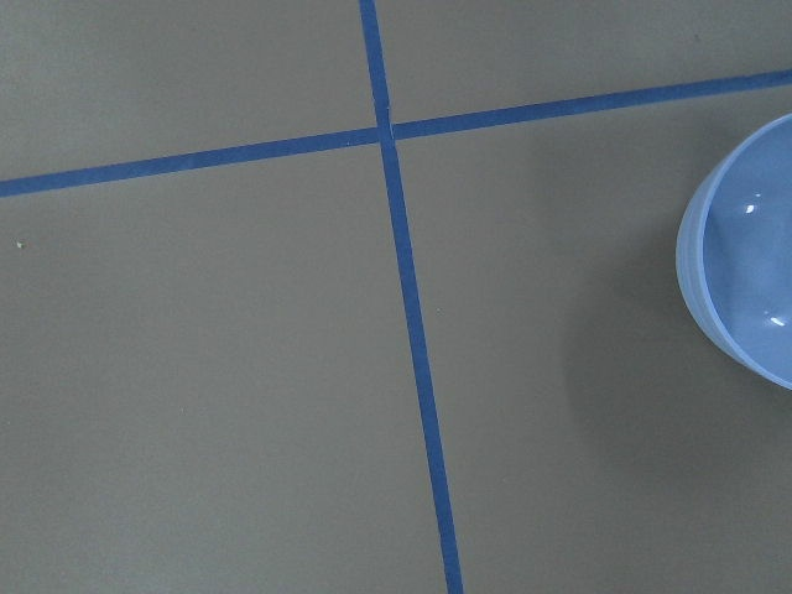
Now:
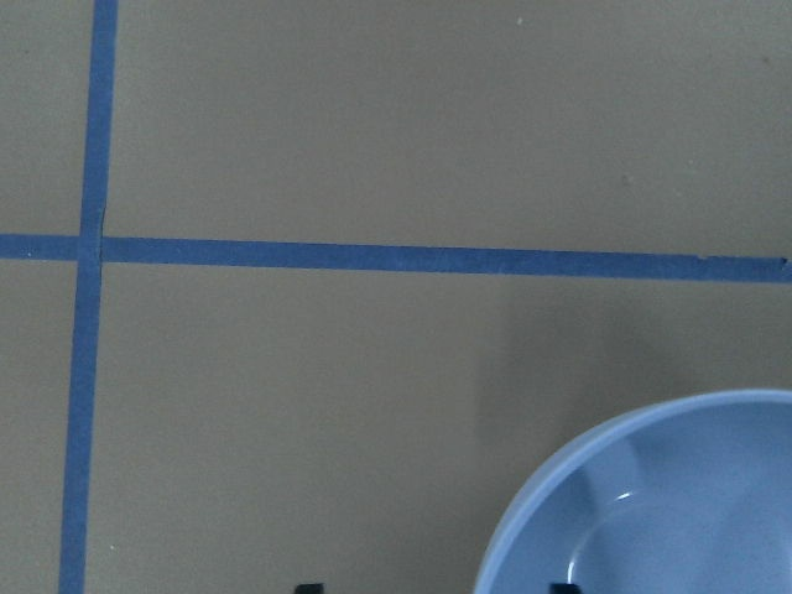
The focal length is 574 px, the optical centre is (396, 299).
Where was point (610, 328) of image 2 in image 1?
[706, 125]
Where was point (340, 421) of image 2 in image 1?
[559, 209]
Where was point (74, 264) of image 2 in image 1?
[378, 144]
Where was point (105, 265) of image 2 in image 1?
[397, 142]
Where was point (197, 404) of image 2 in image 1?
[471, 215]
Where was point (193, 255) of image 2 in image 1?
[451, 126]
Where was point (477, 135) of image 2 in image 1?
[608, 23]
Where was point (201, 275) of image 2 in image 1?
[458, 137]
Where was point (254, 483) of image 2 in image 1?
[514, 256]
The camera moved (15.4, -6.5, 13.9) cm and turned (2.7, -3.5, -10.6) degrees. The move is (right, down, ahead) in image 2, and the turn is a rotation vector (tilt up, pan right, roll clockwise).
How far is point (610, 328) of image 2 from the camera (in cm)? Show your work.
In image 1: (706, 125)
Lens distortion: small
Without the rotation = (706, 125) rotated by (-2.7, 3.5, 10.6) degrees = (774, 213)
Disparity in x = 774 - 610 = 164 px
Pixels from centre = 774 - 396 = 378 px
Depth = (focal length × move right - pixels from centre × move ahead) / disparity = (574 × 15.4 - 378 × 13.9) / 164 = (8839.6 - 5254.2) / 164 = 3585.4 / 164 = 21.9 cm
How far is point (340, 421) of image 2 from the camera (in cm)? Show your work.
In image 1: (559, 209)
Lens distortion: small
Without the rotation = (559, 209) rotated by (-2.7, 3.5, 10.6) degrees = (608, 270)
Disparity in x = 608 - 340 = 268 px
Pixels from centre = 608 - 396 = 212 px
Depth = (focal length × move right - pixels from centre × move ahead) / disparity = (574 × 15.4 - 212 × 13.9) / 268 = (8839.6 - 2946.8) / 268 = 5892.8 / 268 = 22.0 cm
